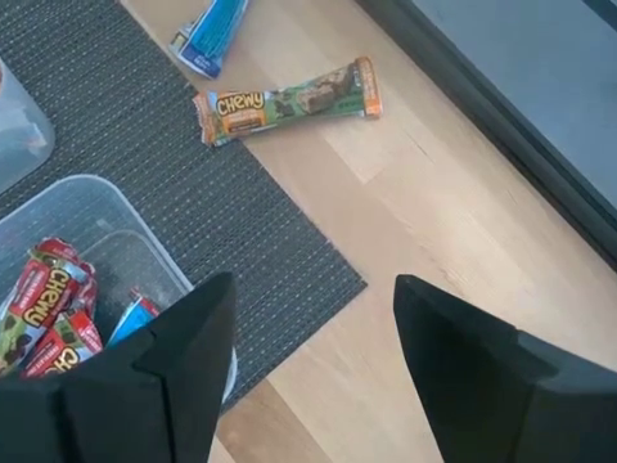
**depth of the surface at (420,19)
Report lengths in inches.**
13.1

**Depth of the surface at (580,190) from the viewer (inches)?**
12.6

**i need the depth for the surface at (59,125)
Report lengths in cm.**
29.4

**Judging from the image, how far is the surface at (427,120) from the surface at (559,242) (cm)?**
13.3

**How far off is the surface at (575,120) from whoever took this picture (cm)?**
108.9

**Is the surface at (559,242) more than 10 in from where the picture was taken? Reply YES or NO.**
YES

